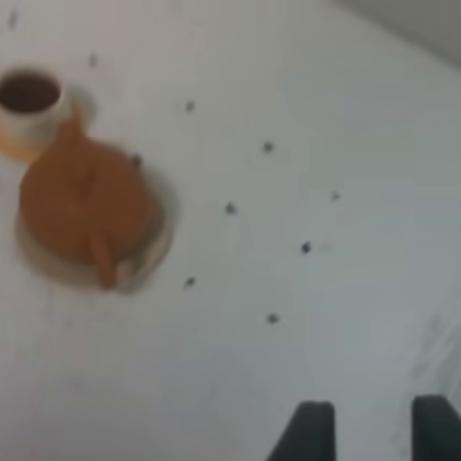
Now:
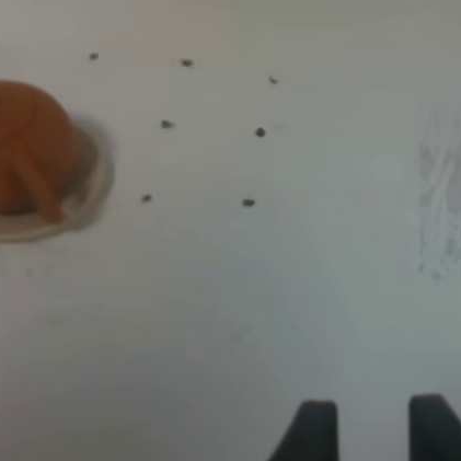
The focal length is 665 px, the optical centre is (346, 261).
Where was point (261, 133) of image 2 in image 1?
[307, 248]
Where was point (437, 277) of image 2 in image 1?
[403, 449]
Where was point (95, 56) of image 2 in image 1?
[193, 107]
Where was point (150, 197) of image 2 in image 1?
[194, 281]
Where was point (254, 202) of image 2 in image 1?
[279, 319]
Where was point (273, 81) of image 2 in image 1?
[334, 197]
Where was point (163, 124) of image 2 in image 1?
[228, 208]
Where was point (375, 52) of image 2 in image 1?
[433, 196]
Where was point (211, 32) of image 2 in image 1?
[300, 121]
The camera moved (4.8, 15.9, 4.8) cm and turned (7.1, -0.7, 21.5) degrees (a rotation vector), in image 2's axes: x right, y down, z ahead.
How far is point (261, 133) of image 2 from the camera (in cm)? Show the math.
Same point in image 1: (307, 248)
Lens distortion: small
Corrected for the turn = (307, 248) rotated by (-7.1, 0.7, -21.5) degrees = (328, 343)
Disparity in y = 343 - 133 = 210 px
Pixels from centre = 343 - 261 = 82 px
Depth = (focal length * move down - pixels from centre * move ahead) / disparity = (665 * 15.9 - 82 * 4.8) / 210 = (10573.5 - 393.6) / 210 = 10179.9 / 210 = 48.5 cm
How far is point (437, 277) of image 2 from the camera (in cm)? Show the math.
Same point in image 1: (403, 449)
Lens distortion: small
Corrected for the turn = (403, 449) rotated by (-7.1, 0.7, -21.5) degrees = (497, 502)
Disparity in y = 502 - 277 = 225 px
Pixels from centre = 502 - 261 = 241 px
Depth = (focal length * move down - pixels from centre * move ahead) / disparity = (665 * 15.9 - 241 * 4.8) / 225 = (10573.5 - 1156.8) / 225 = 9416.7 / 225 = 41.9 cm
